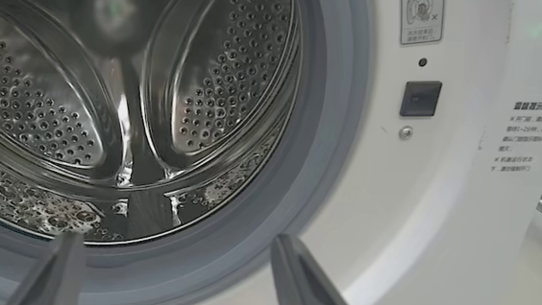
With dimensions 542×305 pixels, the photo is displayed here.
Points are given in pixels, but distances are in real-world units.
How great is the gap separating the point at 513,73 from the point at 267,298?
0.691 feet

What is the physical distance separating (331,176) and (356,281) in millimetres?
83

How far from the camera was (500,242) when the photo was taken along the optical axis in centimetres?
35.1

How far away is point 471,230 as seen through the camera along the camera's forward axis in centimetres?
34.3

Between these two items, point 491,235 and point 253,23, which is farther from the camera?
point 253,23

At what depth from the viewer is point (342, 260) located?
1.109 ft

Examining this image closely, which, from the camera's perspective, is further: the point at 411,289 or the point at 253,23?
the point at 253,23

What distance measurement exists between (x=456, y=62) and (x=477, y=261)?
0.15m

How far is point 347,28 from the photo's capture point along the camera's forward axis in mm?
278

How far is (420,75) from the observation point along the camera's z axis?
30.3 cm

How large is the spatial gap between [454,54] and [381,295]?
0.17 m

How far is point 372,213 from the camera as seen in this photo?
33.0 centimetres

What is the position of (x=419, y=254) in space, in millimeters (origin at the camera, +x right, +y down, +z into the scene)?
(102, 72, 344)

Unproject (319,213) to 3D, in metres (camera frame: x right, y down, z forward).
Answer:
(0.033, 0.043, 0.335)

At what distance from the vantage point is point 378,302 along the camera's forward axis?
359 mm

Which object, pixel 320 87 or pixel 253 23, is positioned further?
pixel 253 23

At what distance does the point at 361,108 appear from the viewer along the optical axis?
30.7cm
